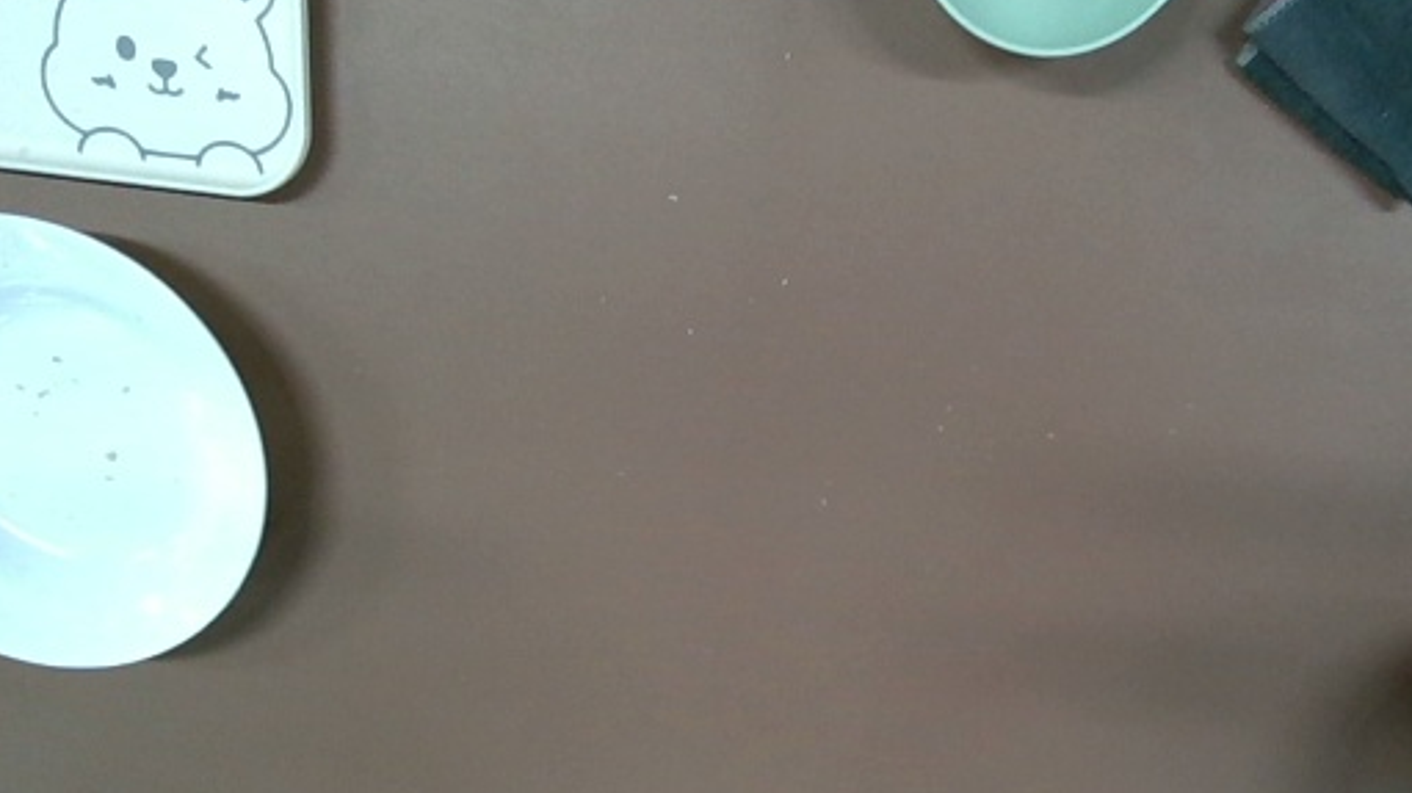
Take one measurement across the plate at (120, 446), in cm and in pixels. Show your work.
Real size ~ 20.8 cm
Edges: (121, 255), (121, 664)
Apparent size = 664 - 255 = 409 px
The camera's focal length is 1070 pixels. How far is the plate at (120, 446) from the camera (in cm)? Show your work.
Depth = focal length * real size / apparent size = 1070 * 20.8 / 409 = 54.4 cm
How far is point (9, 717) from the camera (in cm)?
58.8
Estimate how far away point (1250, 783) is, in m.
0.580
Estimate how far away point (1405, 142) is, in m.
0.476
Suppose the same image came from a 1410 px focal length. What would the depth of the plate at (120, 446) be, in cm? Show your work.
Depth = focal length * real size / apparent size = 1410 * 20.8 / 409 = 71.7 cm
